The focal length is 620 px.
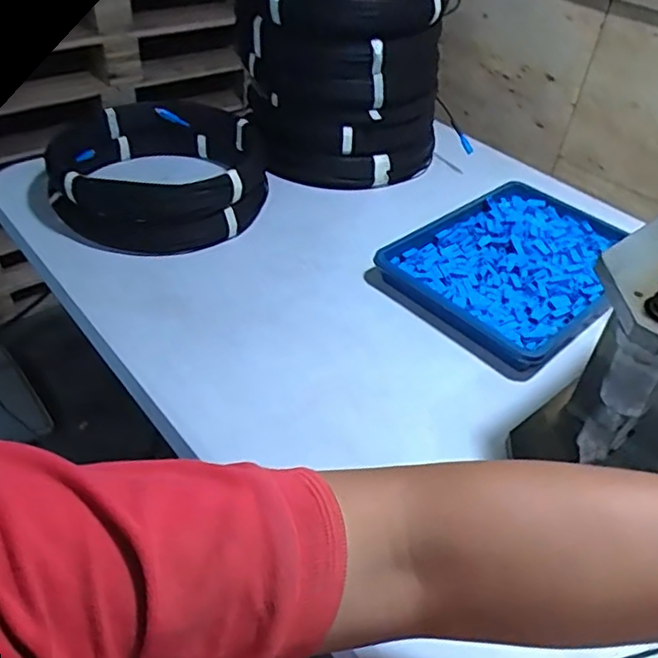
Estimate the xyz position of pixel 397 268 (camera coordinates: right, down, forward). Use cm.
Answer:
(8.4, -7.5, 76.2)

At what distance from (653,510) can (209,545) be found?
0.643 feet

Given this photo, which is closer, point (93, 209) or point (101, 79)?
point (93, 209)

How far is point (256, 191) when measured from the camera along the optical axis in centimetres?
83.2

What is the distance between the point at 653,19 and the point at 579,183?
0.28 meters

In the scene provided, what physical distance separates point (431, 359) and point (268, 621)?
457 mm

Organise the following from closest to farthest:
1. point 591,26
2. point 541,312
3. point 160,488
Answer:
point 160,488 < point 541,312 < point 591,26

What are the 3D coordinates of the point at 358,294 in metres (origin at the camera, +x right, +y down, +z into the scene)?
(0.036, -0.042, 0.751)

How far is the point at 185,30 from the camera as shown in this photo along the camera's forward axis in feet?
4.43

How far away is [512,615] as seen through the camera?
29.1 centimetres

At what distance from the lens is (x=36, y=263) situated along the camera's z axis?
0.77m

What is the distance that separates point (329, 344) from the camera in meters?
0.68

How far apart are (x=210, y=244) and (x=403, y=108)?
1.146ft

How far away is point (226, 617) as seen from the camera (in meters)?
0.24

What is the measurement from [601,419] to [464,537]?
238 mm

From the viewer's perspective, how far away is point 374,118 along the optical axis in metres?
0.86

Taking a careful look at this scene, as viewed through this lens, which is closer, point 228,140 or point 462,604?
point 462,604

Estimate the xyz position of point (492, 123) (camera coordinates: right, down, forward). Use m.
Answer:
(0.293, -0.369, 1.109)

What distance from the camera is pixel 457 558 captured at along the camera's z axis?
0.29 m

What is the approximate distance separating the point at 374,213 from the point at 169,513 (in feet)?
2.26

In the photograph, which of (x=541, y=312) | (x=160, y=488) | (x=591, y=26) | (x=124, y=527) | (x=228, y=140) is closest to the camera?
(x=124, y=527)

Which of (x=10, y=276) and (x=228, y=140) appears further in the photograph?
(x=10, y=276)

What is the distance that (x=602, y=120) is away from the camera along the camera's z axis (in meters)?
1.04
